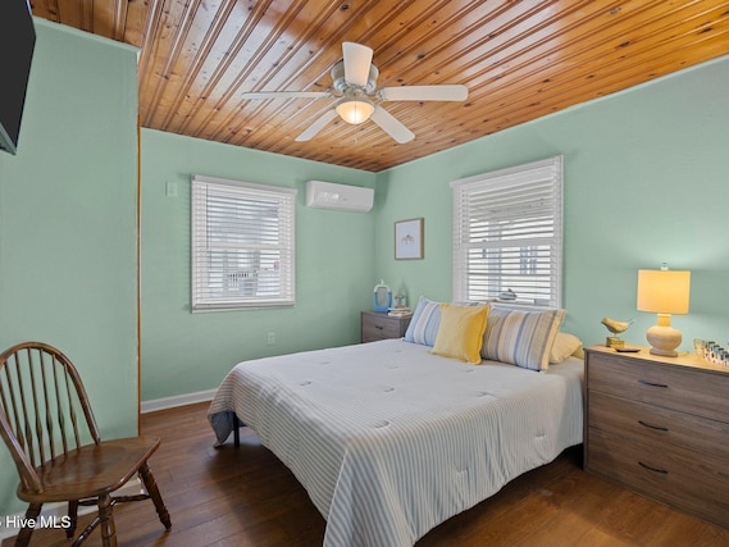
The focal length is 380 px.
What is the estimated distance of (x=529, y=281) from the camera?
3196 mm

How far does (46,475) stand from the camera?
148 cm

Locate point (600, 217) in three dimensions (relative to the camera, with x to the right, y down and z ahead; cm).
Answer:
(171, -41, 274)

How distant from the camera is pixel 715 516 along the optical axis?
1866 mm

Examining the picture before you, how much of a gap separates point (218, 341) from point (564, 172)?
3413 millimetres

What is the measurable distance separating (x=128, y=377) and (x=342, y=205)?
2.82 m

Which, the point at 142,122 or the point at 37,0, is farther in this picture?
the point at 142,122

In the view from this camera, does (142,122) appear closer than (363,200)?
Yes

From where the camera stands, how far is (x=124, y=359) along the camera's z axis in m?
2.08

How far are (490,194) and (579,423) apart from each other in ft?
6.63

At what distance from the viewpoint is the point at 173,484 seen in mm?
2199

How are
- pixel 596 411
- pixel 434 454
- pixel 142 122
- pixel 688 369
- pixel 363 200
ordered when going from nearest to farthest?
1. pixel 434 454
2. pixel 688 369
3. pixel 596 411
4. pixel 142 122
5. pixel 363 200

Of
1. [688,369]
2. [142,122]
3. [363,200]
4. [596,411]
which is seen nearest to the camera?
[688,369]

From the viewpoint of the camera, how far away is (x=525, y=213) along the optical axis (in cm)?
321

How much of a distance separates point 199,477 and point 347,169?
3434 millimetres

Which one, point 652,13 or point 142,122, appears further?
point 142,122

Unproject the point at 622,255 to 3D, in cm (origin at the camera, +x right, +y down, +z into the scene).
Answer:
(179, -12, 263)

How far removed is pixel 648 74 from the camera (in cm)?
237

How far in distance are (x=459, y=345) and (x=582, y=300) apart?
102 centimetres

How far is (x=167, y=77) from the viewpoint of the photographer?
2412 millimetres

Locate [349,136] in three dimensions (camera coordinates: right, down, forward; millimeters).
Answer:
(-141, -1252, 3441)

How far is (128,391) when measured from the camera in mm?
2081

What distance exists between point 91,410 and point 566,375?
270cm
